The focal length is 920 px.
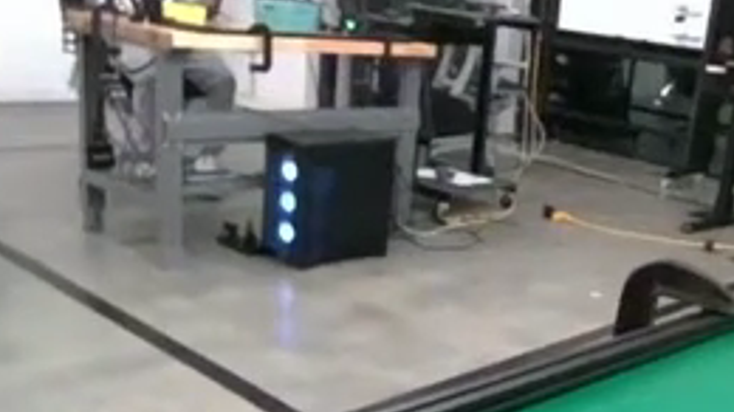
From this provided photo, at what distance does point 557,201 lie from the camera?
4.824 metres

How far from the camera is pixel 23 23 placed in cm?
563.2

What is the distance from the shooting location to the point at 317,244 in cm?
355.3

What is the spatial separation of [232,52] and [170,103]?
296mm

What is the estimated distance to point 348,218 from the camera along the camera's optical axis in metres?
3.612

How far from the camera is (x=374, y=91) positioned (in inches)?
160.86

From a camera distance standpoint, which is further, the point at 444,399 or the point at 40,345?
the point at 40,345

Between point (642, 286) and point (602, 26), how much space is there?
17.007ft

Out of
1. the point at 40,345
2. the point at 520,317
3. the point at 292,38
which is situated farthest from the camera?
the point at 292,38

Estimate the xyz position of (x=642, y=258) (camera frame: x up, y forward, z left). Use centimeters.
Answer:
(-22.3, 392.1, -121.3)

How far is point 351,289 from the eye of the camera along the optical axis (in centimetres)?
337.3

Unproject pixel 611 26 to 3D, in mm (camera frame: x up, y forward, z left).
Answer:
(1099, 5609, -1501)

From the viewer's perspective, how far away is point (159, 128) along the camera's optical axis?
3490 mm

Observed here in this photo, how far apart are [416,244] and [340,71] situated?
2.580ft

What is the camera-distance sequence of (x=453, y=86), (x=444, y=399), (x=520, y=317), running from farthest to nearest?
(x=453, y=86) > (x=520, y=317) > (x=444, y=399)

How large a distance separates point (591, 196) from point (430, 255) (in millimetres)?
1556

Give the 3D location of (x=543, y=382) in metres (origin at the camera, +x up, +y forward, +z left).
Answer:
(-0.112, 0.570, -0.113)

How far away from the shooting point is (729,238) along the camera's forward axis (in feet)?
13.995

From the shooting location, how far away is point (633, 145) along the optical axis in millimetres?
5694

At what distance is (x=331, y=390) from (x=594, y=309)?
1.198 metres

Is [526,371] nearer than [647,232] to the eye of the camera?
Yes

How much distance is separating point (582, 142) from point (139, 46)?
10.944 feet
